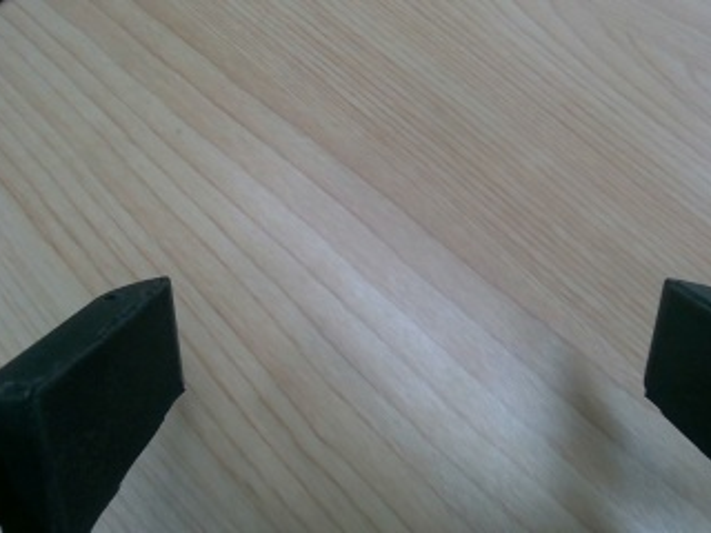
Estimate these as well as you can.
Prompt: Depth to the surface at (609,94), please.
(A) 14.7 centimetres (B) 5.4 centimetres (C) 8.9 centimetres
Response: A

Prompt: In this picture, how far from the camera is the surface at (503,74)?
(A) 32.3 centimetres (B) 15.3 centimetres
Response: B

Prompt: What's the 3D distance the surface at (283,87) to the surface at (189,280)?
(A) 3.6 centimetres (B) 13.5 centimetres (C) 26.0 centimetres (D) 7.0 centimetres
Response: D

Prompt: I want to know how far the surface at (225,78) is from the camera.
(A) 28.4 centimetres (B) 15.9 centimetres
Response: B

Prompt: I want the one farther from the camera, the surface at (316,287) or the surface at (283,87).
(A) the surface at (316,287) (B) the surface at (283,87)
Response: B

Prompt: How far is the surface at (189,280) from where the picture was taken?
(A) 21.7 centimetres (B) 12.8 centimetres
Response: B

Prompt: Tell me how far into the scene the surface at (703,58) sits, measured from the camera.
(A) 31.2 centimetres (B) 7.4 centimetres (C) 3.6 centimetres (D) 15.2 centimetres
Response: D

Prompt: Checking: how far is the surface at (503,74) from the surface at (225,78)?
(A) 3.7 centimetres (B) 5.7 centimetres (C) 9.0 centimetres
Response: C

